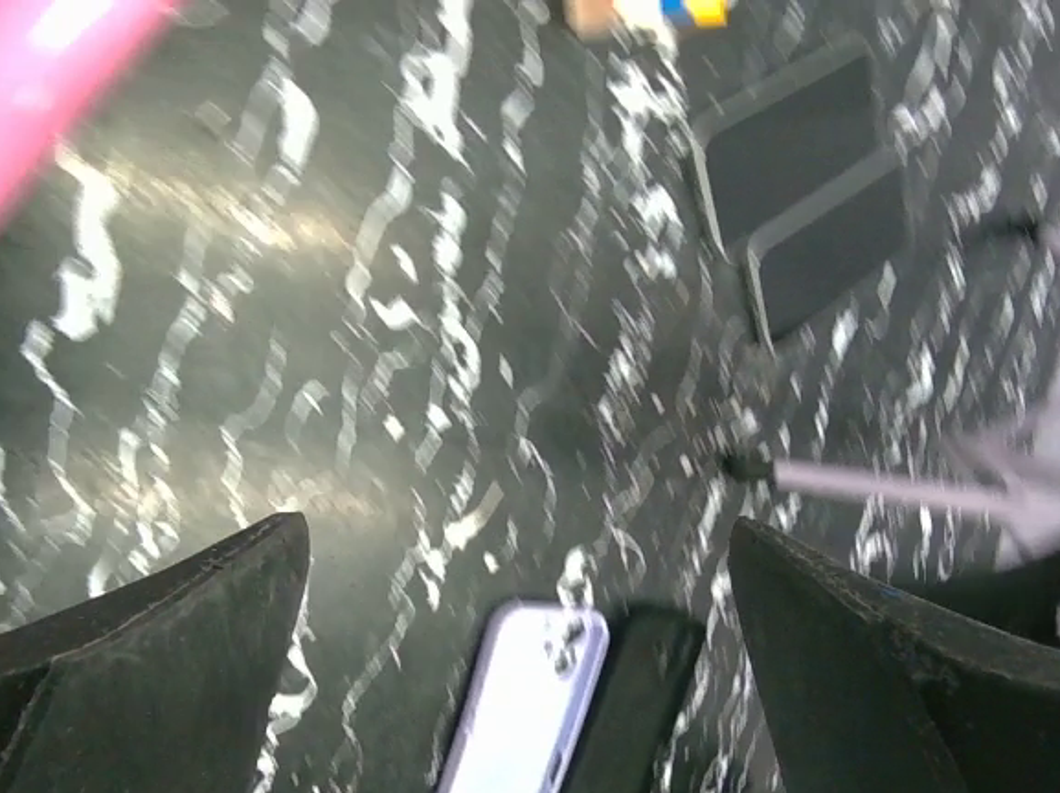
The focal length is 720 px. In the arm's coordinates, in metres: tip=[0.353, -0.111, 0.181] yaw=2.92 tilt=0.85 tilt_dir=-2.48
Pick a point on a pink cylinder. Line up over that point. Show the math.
Pink cylinder: at (32, 59)
Going straight down, the gripper lands at: (273, 405)
Offset right in the picture: about -0.066 m
Offset up in the picture: about 0.105 m
Picture right, in the arm's axes = (cos(yaw), sin(yaw)) = (cos(2.92), sin(2.92)) = (-0.976, 0.220)
Picture up, in the arm's axes = (-sin(yaw), cos(yaw)) = (-0.220, -0.976)
Move = offset right * picture right + offset up * picture up = -0.066 * (-0.976, 0.220) + 0.105 * (-0.220, -0.976) = (0.041, -0.117) m
New position = tip + move = (0.353, -0.111) + (0.041, -0.117) = (0.394, -0.228) m
Length of the move = sqrt(0.041^2 + (-0.117)^2) = 0.124 m
Lined up to begin with (within 0.02 m)? 0.124 >= 0.02, so no
